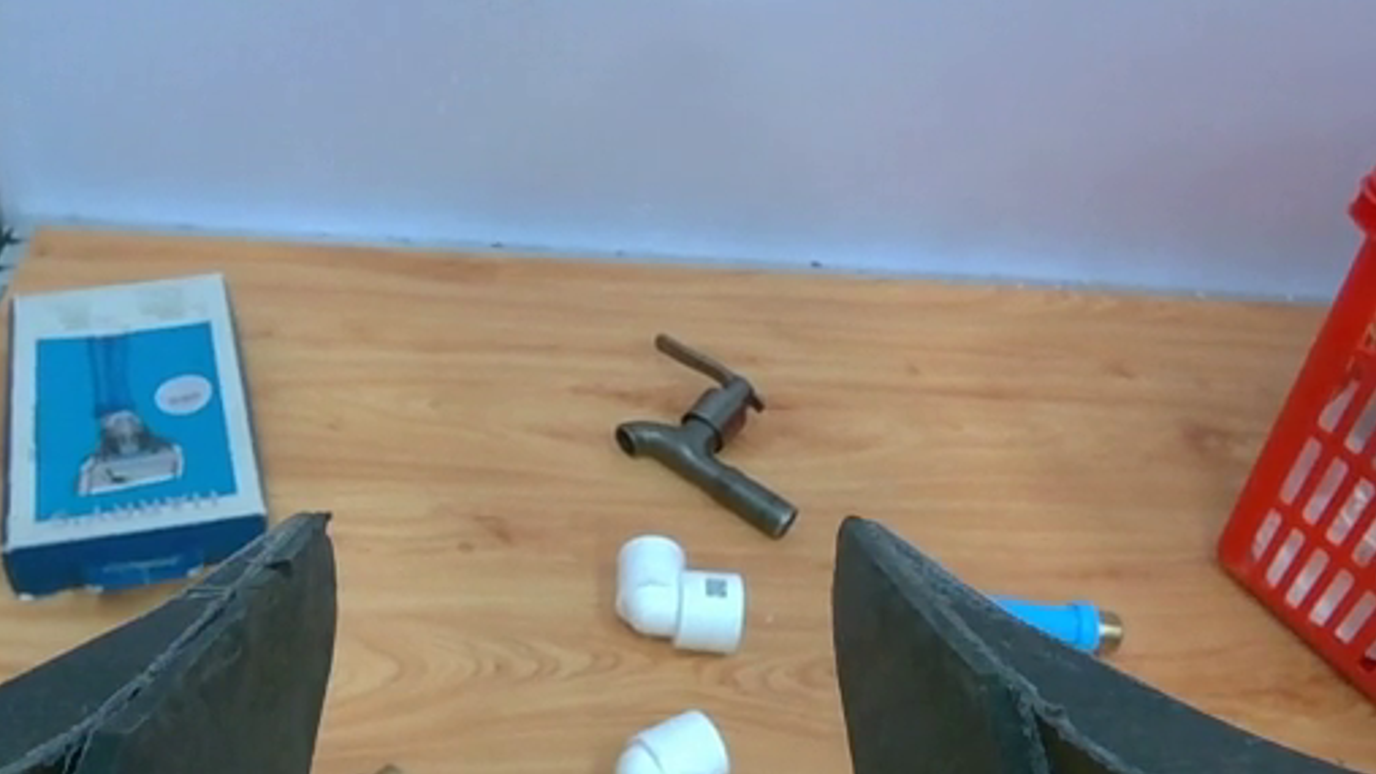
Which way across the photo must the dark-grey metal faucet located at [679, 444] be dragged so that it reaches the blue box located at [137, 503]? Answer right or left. left
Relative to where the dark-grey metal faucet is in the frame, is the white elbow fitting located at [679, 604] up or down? down
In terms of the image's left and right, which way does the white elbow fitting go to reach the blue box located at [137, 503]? left
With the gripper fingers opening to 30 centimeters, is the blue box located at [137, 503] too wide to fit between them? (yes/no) No
